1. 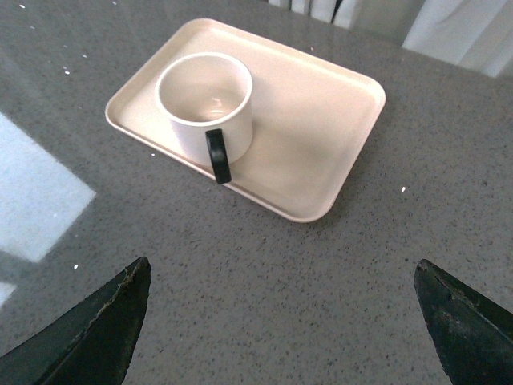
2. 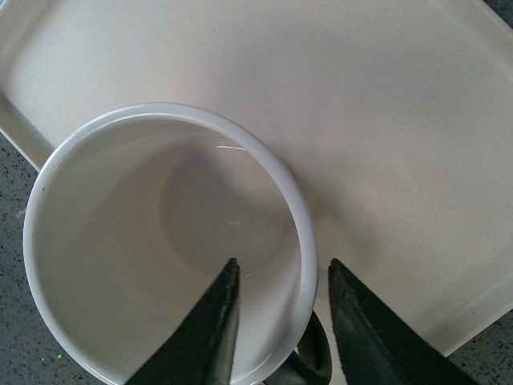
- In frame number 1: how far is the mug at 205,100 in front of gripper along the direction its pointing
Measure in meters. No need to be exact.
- About 0.31 meters.
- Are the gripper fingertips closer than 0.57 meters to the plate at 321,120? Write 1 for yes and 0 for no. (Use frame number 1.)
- 1
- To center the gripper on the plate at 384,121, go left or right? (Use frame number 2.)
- Right.
